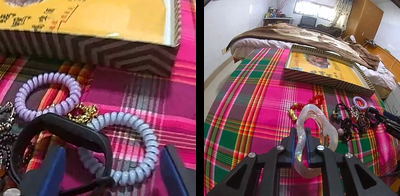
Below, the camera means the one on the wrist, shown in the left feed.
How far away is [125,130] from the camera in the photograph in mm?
159

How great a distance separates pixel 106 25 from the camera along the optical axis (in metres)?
0.24

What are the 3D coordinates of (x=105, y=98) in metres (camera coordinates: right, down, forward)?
(0.006, 0.000, 0.178)

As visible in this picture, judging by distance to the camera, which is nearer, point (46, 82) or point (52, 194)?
point (52, 194)

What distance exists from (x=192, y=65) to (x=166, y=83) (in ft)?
0.13

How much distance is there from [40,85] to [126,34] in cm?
10.5

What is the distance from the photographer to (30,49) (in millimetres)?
202

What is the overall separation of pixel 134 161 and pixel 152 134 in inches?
0.87

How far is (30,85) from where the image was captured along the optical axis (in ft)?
0.59

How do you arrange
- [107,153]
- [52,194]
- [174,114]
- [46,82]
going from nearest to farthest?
[52,194] → [107,153] → [174,114] → [46,82]

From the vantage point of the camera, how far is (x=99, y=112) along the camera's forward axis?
169 mm

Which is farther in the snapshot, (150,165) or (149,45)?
(149,45)

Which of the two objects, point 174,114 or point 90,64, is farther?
point 90,64

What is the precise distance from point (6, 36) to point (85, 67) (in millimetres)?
81

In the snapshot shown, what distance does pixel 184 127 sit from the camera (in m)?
0.16

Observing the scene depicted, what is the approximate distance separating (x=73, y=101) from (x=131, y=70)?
0.211ft

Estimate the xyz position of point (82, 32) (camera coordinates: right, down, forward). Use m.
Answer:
(-0.017, -0.070, 0.231)

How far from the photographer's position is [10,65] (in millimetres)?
208

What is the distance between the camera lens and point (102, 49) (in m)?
0.18

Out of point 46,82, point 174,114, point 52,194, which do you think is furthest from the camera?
point 46,82

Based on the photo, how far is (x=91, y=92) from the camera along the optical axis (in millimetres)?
182

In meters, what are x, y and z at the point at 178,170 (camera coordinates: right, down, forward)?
(0.036, 0.033, 0.092)
